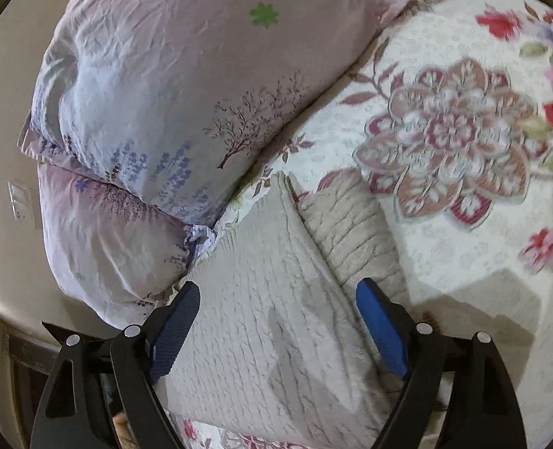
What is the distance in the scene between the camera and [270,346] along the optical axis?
0.582 feet

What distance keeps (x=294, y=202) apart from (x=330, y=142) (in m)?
0.06

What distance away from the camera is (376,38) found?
0.17 meters

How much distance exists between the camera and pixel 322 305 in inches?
5.71

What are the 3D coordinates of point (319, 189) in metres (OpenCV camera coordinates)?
(0.036, -0.029, 0.191)

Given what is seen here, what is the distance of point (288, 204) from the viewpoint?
20.1 cm

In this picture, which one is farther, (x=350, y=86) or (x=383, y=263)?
(x=350, y=86)

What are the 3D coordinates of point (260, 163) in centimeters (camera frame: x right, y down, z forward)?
(-1.9, -7.4, 27.6)

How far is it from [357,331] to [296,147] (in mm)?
182

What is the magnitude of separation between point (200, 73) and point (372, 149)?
0.514 ft

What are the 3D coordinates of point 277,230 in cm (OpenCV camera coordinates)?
(0.1, 0.5, 20.9)

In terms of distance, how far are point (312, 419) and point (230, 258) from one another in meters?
0.20

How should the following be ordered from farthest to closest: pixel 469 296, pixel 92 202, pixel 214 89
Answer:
pixel 92 202 → pixel 214 89 → pixel 469 296

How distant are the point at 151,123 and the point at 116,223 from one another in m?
0.19

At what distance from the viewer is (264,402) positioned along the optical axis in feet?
0.52

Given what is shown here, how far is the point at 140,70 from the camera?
0.483 ft

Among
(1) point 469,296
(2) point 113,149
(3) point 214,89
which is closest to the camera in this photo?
(1) point 469,296

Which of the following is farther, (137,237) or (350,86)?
(137,237)

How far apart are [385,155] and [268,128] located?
0.440ft

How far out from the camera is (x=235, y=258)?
261 millimetres

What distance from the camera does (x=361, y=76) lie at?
18.2 cm

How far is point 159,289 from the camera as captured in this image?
0.41 metres
